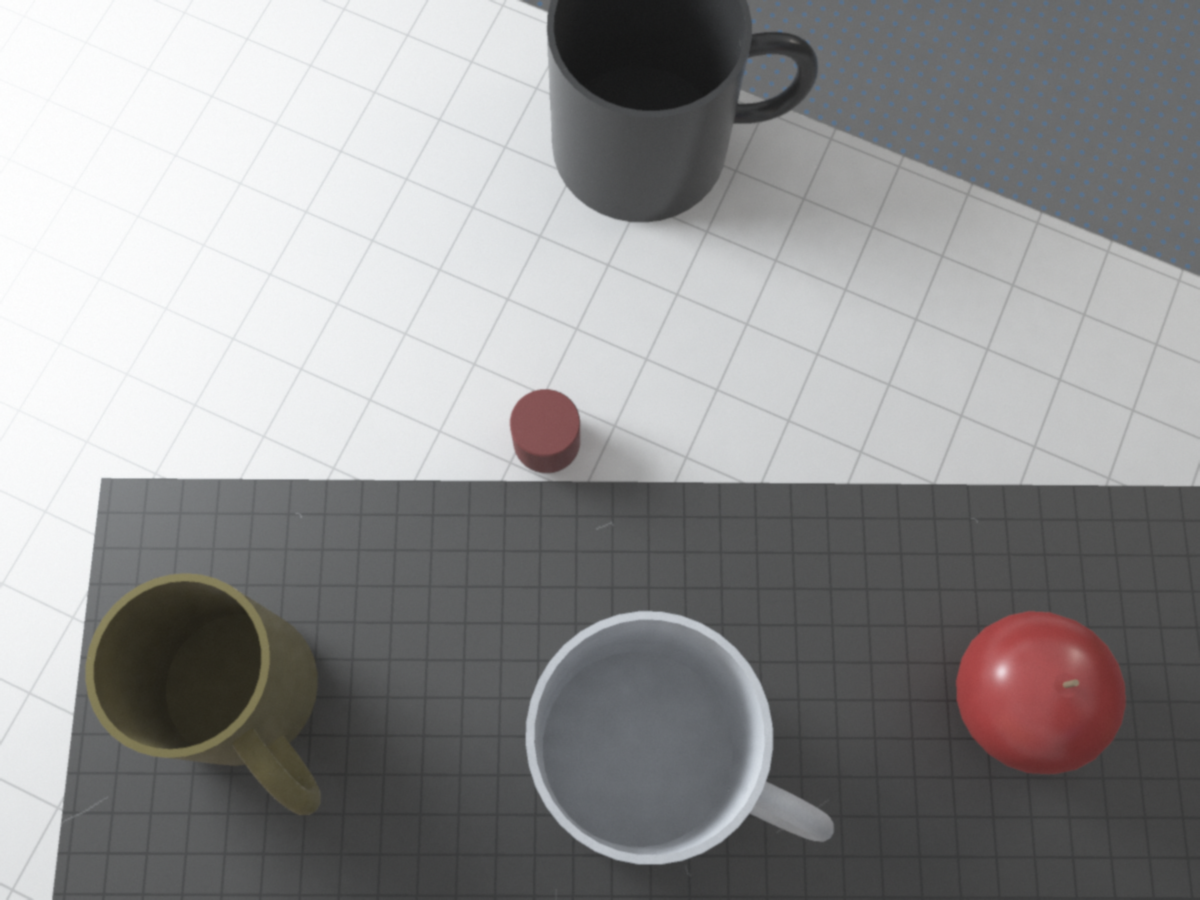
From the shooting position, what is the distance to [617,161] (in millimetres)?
576

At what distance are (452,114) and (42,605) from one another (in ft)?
1.018

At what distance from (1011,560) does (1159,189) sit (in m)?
1.306

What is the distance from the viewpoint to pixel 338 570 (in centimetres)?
58.1

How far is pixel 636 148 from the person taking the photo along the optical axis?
0.562m

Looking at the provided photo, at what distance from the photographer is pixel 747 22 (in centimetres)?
54.9

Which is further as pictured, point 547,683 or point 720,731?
point 720,731

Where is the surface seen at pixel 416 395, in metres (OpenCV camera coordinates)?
(-0.088, -0.026, 0.606)

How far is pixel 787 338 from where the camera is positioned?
616mm

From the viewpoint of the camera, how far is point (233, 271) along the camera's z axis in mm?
622

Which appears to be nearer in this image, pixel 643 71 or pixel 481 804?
pixel 481 804

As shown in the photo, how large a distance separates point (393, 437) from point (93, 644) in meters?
0.172

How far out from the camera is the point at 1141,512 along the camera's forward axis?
0.594m

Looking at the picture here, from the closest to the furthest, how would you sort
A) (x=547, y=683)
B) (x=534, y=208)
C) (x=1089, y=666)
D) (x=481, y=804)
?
(x=547, y=683) < (x=1089, y=666) < (x=481, y=804) < (x=534, y=208)

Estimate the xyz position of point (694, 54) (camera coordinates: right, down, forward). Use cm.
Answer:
(4.7, -19.6, 62.5)

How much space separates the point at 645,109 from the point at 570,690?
296 millimetres

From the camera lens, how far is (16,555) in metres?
0.582
